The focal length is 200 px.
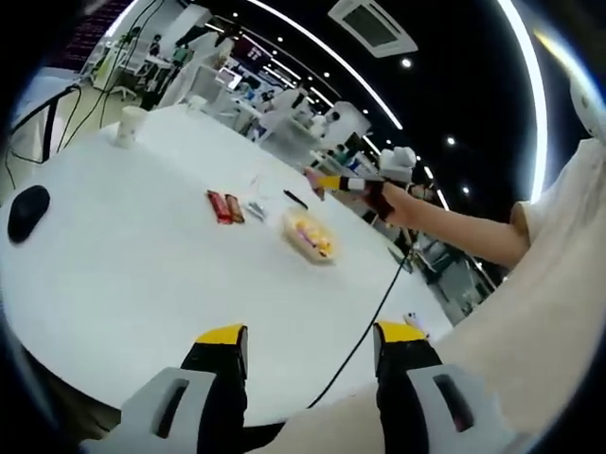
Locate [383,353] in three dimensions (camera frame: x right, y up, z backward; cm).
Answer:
(3.4, -5.5, -7.4)

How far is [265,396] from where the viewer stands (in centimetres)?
18.5

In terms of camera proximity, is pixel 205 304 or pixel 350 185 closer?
pixel 205 304

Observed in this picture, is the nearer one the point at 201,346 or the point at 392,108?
the point at 201,346

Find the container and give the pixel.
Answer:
(308, 235)

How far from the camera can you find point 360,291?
585 millimetres

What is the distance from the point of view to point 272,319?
29.8cm

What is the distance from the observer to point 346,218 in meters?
1.155

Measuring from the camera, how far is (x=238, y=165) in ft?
2.142

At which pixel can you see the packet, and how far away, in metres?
(312, 179), 0.420 metres

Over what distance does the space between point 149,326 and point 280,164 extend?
1.037 metres

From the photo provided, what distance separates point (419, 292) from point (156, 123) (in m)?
1.672

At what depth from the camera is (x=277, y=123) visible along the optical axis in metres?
1.576

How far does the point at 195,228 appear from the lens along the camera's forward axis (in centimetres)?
32.0

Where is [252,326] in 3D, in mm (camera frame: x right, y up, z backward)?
(-80, -140, -262)

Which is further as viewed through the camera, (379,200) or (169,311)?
(379,200)

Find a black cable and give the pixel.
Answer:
(355,348)

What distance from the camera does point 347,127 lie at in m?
4.927

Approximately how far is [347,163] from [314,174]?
13.228 ft

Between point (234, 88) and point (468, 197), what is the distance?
5417mm
